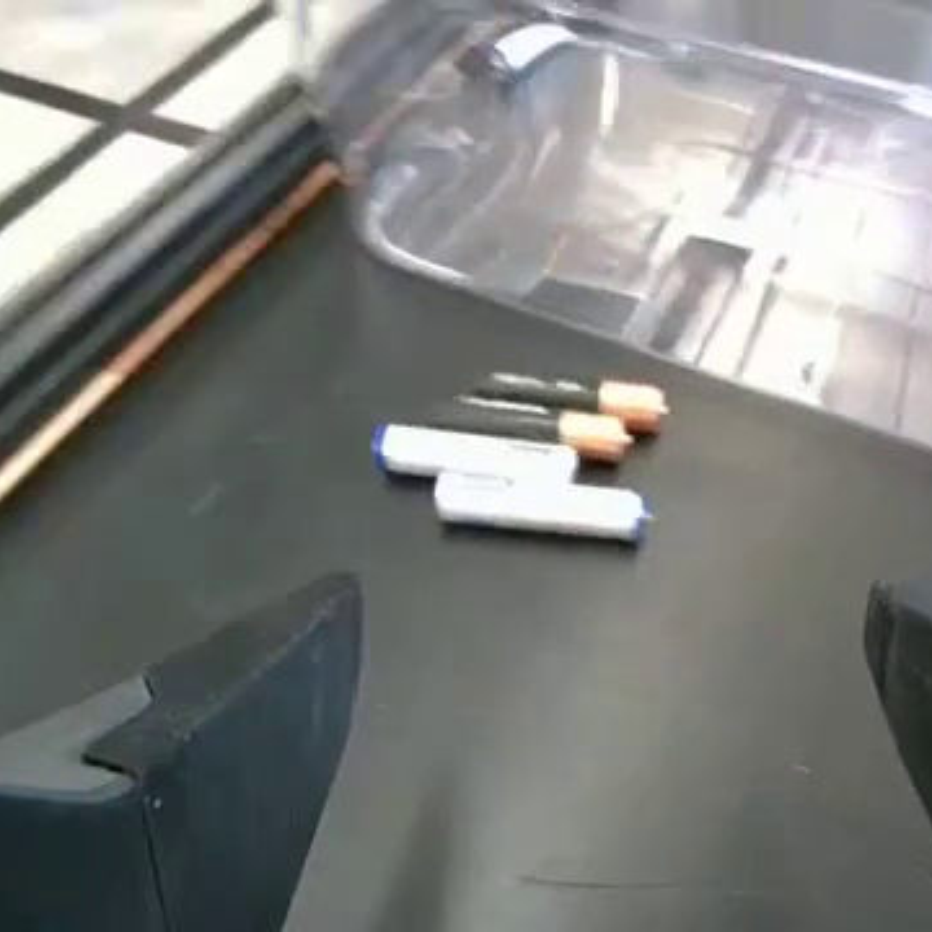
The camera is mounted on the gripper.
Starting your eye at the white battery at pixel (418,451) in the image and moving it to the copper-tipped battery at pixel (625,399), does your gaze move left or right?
Right
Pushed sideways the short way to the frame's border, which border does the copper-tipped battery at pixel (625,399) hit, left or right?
Right
